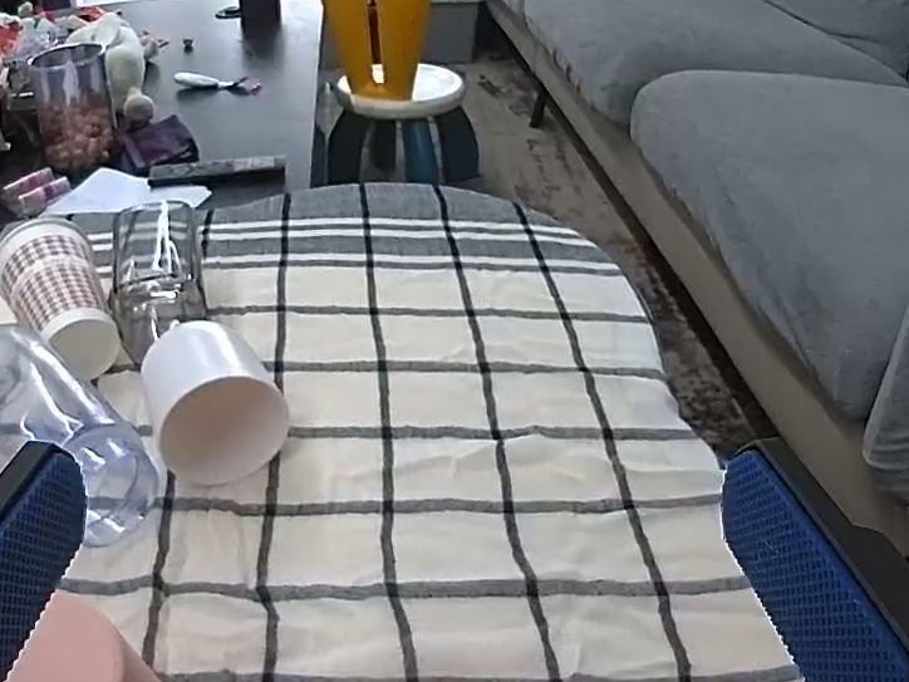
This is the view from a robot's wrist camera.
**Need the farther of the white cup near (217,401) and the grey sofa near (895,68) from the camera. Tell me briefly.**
The farther one is the grey sofa.

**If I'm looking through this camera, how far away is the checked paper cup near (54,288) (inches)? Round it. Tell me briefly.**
Somewhere near 17 inches.

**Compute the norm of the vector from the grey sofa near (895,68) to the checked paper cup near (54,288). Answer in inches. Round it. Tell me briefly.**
About 60 inches, straight-line.

